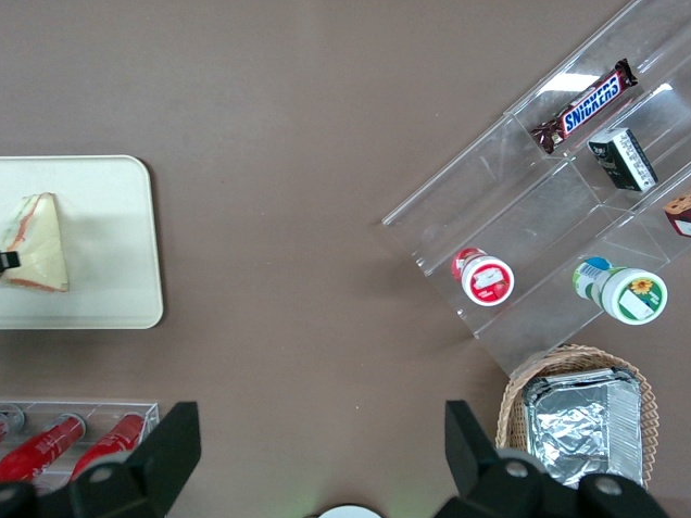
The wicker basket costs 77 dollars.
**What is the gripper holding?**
It doesn't appear to be holding anything.

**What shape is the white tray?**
Rectangular

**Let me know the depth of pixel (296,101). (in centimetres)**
58.4 centimetres.

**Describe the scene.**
A brown surface holds a white tray with a sandwich on the left and a clear divided organizer with snacks and small containers on the right. Below the organizer, a wicker basket holds a foil-wrapped item. Red bottles lie in another clear container at the lower left.

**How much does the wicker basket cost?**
77 dollars

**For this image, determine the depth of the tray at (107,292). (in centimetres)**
65.0 centimetres.

